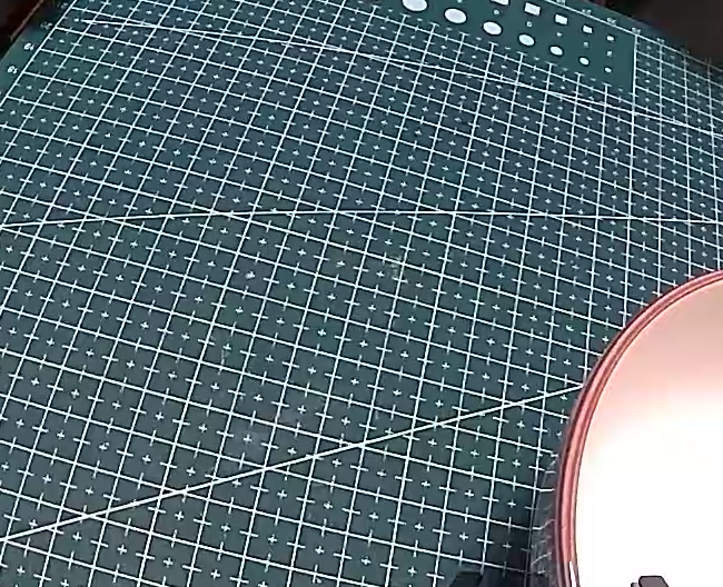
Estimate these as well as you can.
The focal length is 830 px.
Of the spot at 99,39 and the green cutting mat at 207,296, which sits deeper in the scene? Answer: the spot at 99,39
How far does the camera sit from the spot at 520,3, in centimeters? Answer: 28 centimeters
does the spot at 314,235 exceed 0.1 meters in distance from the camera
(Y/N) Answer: Y
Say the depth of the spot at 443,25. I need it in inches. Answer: 10 inches
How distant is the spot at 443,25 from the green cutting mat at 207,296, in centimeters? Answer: 13 centimeters
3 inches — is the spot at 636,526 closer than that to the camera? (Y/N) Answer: N
